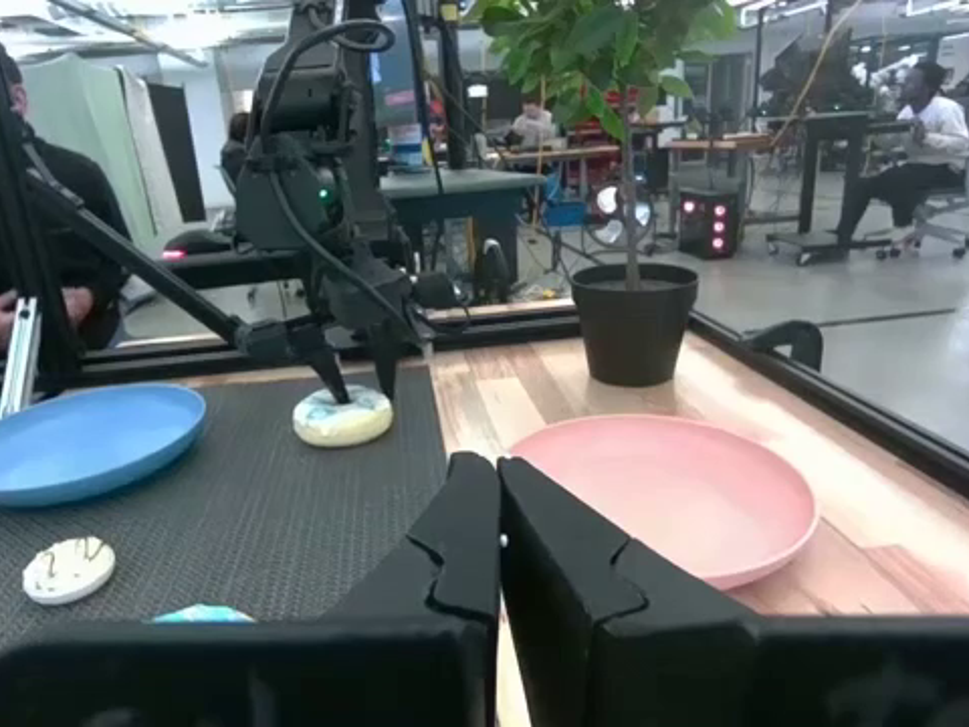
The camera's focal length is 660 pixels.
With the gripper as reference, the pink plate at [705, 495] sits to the right.
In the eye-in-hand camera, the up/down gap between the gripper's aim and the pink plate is 17.2 centimeters down.
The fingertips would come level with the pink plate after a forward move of 27.6 centimeters.
